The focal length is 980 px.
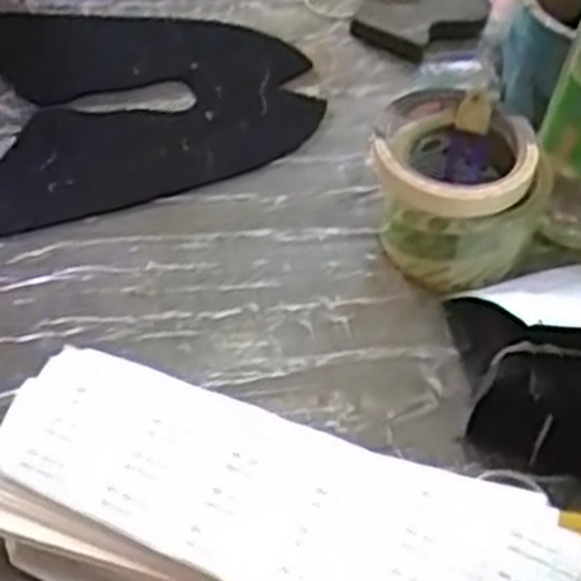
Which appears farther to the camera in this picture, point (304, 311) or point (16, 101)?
point (16, 101)

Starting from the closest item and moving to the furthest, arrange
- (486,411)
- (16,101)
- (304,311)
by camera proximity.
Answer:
(486,411) → (304,311) → (16,101)

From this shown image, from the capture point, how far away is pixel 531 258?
0.599 meters

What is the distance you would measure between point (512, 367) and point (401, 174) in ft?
0.389

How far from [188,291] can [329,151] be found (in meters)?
0.155

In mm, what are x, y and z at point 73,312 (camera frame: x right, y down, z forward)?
(-124, 13, 562)

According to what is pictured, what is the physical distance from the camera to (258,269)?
59.0 cm

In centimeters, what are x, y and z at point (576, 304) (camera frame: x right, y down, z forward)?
(14.8, 0.7, 51.9)

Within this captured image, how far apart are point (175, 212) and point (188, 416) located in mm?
180

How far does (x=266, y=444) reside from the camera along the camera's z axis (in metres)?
0.468

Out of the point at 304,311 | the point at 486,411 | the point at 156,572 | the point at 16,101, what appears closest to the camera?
the point at 156,572

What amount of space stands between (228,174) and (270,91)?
0.278 feet

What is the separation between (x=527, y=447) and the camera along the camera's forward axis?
0.519 metres

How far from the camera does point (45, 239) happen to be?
591mm

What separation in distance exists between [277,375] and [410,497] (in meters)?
0.119

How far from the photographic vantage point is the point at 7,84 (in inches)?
26.63

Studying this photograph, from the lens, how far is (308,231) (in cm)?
61.3

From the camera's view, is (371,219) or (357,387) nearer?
(357,387)

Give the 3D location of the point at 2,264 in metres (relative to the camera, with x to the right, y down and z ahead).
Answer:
(-0.172, -0.016, 0.581)

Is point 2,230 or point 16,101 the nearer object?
point 2,230

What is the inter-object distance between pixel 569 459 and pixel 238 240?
0.227 metres

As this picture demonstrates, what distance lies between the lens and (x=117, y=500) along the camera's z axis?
0.448 meters

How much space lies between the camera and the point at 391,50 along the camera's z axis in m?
0.730
